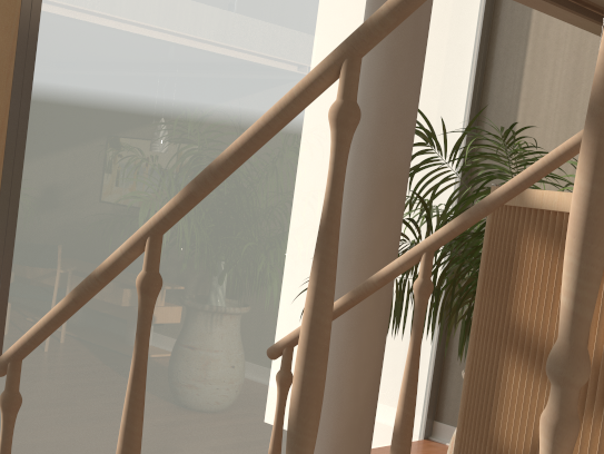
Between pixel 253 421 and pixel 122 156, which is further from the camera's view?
pixel 253 421

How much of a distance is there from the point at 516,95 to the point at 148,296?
4.99 m

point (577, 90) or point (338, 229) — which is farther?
point (577, 90)

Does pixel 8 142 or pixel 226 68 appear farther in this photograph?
pixel 226 68

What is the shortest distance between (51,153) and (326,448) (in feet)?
6.18

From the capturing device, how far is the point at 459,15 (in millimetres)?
6354

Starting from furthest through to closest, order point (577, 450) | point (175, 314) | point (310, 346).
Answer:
point (175, 314), point (577, 450), point (310, 346)

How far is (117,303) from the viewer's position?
4543 millimetres

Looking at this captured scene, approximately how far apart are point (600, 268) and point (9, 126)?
3.14 metres

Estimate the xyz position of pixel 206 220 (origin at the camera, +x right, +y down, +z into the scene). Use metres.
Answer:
(-0.48, -0.03, 4.91)

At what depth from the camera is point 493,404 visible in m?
2.76

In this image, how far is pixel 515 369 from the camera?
2.68m

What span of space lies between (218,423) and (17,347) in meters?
3.15

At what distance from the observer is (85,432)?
14.7ft

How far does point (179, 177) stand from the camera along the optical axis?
4738mm

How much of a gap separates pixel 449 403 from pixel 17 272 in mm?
3497

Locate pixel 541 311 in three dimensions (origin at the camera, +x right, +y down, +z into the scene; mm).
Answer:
(613, 217, 2628)

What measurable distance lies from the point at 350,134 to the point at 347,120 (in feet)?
0.08

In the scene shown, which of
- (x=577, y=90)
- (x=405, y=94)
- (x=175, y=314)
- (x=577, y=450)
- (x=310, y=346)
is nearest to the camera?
(x=310, y=346)

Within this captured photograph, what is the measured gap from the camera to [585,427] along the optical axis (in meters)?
2.47

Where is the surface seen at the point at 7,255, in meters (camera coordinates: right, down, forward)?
(-1.23, 0.12, 4.04)

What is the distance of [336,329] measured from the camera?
3.05m

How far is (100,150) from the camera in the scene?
4.36m
